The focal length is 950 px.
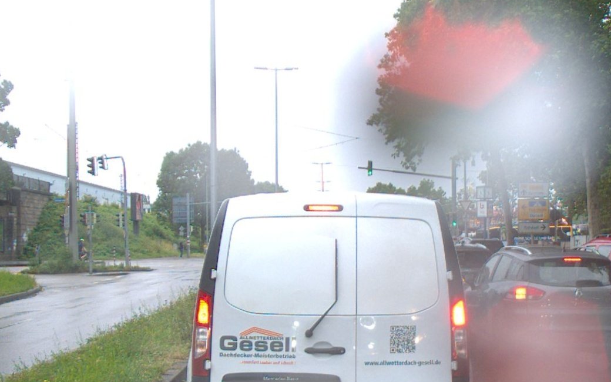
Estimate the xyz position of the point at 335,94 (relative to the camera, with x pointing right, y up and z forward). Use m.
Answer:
(0.18, 0.53, 5.51)

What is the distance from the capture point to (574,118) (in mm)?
29378

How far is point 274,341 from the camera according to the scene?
215 inches

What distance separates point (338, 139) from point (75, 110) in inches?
1953

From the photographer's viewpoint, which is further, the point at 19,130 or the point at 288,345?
the point at 19,130

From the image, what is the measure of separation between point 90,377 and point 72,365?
7.07ft

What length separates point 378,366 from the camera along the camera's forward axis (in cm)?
541

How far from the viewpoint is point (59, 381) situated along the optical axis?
8744 millimetres

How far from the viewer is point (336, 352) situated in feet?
17.7

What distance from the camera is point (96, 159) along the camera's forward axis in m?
61.0

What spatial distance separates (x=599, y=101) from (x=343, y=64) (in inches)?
982

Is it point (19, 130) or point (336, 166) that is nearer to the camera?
point (336, 166)

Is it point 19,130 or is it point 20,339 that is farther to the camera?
point 19,130

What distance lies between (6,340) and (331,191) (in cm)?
1203

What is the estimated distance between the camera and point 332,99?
5.48m

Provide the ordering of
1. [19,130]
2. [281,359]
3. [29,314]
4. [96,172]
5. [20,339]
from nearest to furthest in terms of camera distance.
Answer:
[281,359] → [20,339] → [29,314] → [19,130] → [96,172]

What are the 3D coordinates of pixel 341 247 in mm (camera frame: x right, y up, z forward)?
(211, -312, 5499)

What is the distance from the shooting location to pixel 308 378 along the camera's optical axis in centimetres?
542

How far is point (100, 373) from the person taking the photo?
799cm

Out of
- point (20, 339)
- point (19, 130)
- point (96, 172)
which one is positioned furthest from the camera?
point (96, 172)

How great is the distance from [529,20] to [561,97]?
1716cm

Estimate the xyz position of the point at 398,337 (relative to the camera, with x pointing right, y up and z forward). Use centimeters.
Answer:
(54, -81, 544)

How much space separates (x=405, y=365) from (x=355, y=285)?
0.52 m
